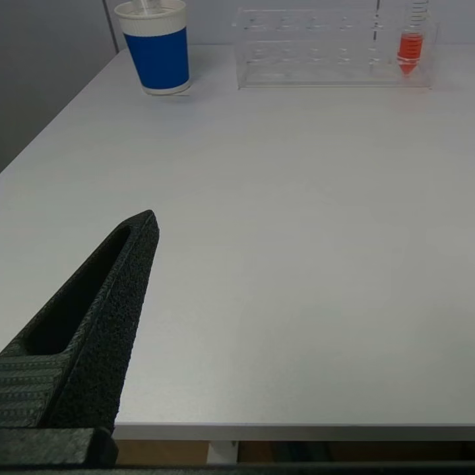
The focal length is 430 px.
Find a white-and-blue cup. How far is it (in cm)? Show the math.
Position in the image: (154, 25)
Opposite edges: (129, 49), (187, 46)
Apparent size = sqrt((187 - 129)^2 + (49 - 46)^2) = 58 px
Actual size ≈ 6.4 cm
Distance from the camera = focal length * actual size / apparent size = 430 * 6.4 / 58 = 47.4 cm
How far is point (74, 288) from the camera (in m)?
0.088
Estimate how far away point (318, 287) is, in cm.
27.6
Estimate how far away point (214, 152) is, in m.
0.409
